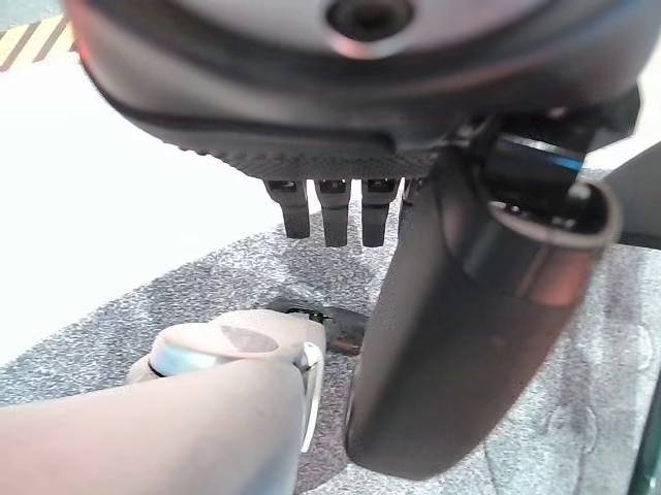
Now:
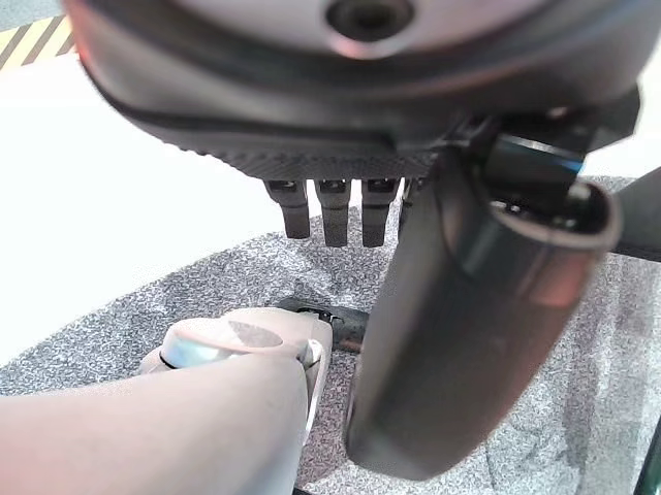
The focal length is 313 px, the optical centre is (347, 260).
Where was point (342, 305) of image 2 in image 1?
[332, 305]
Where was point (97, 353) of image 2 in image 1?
[80, 363]
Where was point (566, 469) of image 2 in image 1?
[565, 461]
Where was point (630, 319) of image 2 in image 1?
[618, 307]
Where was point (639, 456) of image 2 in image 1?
[636, 444]
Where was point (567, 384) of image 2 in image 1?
[561, 374]
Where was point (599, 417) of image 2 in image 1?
[595, 406]
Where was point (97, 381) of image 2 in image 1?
[81, 392]
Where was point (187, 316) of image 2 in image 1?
[173, 321]
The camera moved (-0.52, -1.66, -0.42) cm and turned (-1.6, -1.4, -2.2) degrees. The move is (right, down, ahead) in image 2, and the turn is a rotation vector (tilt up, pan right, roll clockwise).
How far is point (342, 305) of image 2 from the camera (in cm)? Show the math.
Match in image 1: (332, 305)
Lens distortion: small
With the camera's turn undone = (332, 305) rotated by (1.6, 1.4, 2.2) degrees = (338, 296)
Disparity in y = 296 - 305 = -9 px, too small to triangulate
Estimated depth ≈ 50.2 cm
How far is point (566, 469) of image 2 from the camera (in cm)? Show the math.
Match in image 1: (565, 461)
Lens distortion: small
With the camera's turn undone = (565, 461) rotated by (1.6, 1.4, 2.2) degrees = (565, 460)
Disparity in y = 460 - 469 = -9 px, too small to triangulate
Estimated depth ≈ 52.9 cm
